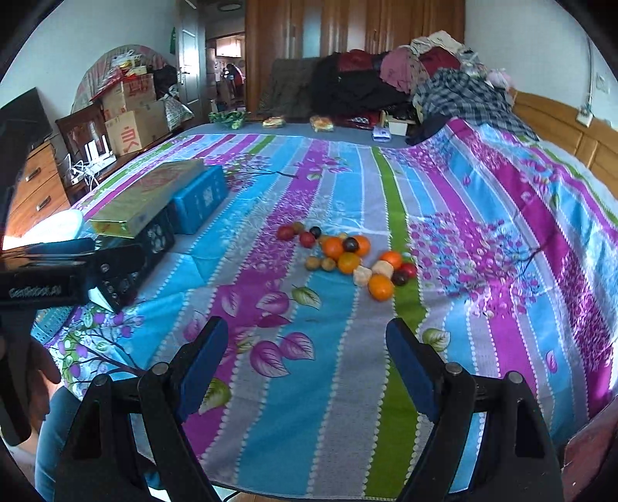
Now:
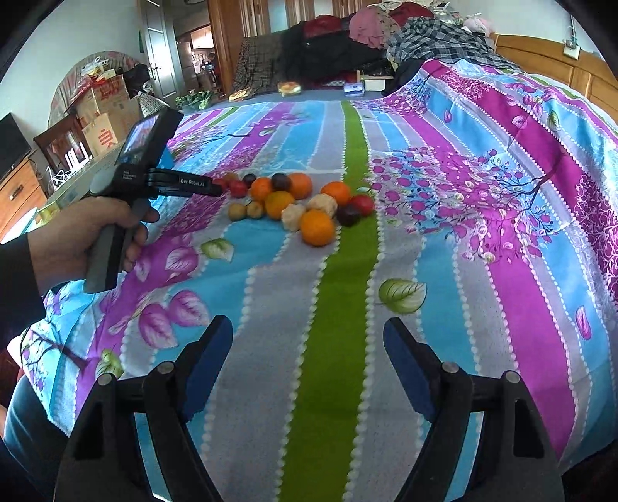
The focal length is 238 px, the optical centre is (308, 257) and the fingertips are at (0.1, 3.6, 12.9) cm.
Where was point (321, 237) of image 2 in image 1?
[385, 295]
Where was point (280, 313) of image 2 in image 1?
[364, 350]
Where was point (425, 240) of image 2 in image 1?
[453, 304]
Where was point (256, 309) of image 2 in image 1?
[347, 347]
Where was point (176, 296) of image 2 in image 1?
[288, 336]
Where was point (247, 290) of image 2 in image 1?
[343, 334]
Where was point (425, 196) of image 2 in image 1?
[449, 263]
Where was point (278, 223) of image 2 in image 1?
[348, 278]
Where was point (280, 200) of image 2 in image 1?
[351, 261]
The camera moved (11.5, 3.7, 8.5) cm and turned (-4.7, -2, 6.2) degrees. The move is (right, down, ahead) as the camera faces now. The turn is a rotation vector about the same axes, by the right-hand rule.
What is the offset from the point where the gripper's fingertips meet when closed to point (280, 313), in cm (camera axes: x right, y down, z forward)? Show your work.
In image 1: (364, 350)
Lens distortion: too large to triangulate
Depth by eye ≈ 19.3 cm
Right of the camera ≈ -2.4 cm
Down from the camera ≈ 4.7 cm
From the fingertips = (right, down, depth) - fingertips = (-2.4, 4.7, 19.3) - (0.1, 3.6, 12.9) = (-2.5, 1.1, 6.4) cm
Between the fingers? no
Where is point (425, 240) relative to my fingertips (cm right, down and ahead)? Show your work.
In image 1: (453, 304)
Lens distortion: too large to triangulate
Depth by eye ≈ 21.1 cm
Right of the camera ≈ 11.3 cm
Down from the camera ≈ -1.6 cm
From the fingertips = (right, down, depth) - fingertips = (11.3, -1.6, 21.1) - (0.1, 3.6, 12.9) = (11.2, -5.2, 8.2) cm
Between the fingers? no
